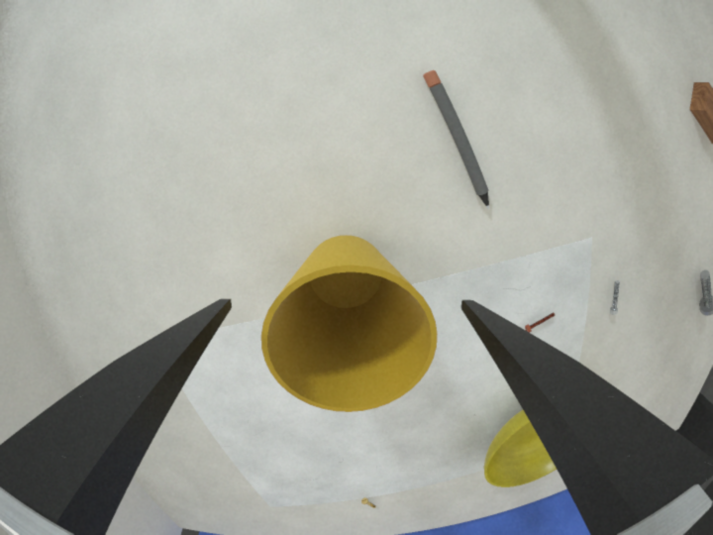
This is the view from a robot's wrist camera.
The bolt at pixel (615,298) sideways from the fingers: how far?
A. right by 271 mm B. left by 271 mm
A
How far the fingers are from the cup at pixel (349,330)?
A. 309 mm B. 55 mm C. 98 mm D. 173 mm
C
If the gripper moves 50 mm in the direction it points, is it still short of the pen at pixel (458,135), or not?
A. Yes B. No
A
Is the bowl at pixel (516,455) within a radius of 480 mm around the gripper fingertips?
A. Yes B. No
A
